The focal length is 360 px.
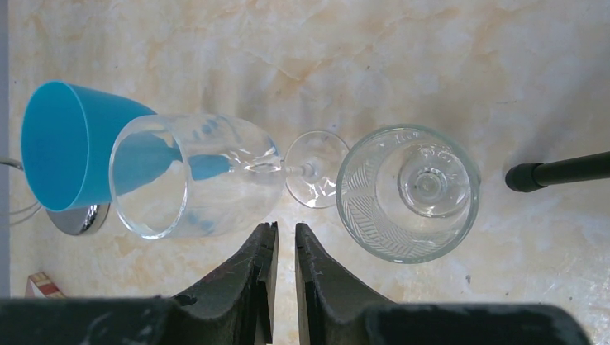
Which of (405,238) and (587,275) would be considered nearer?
(405,238)

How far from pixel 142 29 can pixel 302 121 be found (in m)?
0.25

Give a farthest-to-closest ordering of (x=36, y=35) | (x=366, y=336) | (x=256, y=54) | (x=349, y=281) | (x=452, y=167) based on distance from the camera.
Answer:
1. (x=36, y=35)
2. (x=256, y=54)
3. (x=452, y=167)
4. (x=349, y=281)
5. (x=366, y=336)

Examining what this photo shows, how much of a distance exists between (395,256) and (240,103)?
0.24 meters

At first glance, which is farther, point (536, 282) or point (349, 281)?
point (536, 282)

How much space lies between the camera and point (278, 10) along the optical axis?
33.4 cm

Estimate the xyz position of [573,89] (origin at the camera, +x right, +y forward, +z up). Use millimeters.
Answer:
(171, 233, 53)

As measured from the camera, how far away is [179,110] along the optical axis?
398mm

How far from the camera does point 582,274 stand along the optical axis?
0.763ft

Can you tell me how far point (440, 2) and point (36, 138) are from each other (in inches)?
12.18

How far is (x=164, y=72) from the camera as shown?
1.338 feet

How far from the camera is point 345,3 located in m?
0.30

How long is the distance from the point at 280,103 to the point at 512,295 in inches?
9.50

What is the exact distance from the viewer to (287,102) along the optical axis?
1.091 ft

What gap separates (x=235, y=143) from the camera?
0.18m

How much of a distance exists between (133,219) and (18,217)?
59.0 cm

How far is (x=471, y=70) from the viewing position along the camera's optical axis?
26.0 centimetres

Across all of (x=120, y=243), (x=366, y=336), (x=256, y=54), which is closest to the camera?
(x=366, y=336)

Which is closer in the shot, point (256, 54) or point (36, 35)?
point (256, 54)

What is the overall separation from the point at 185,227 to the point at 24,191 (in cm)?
59.1

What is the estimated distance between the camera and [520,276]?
249 millimetres

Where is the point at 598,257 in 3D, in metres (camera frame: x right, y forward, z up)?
(0.186, 0.229, -0.054)

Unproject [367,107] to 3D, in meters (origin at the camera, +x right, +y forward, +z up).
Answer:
(0.051, 0.297, 0.053)
